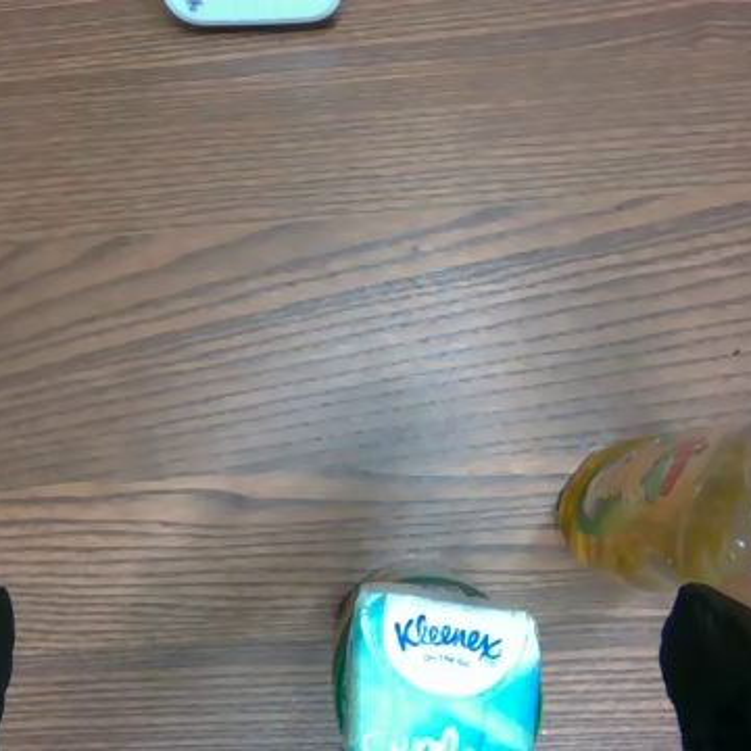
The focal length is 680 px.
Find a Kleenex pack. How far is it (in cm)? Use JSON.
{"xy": [441, 666], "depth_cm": 18.5}
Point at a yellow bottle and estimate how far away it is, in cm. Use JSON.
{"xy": [743, 503], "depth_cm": 16.8}
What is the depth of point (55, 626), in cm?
29.8
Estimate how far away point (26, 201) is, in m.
0.336
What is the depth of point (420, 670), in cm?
18.5
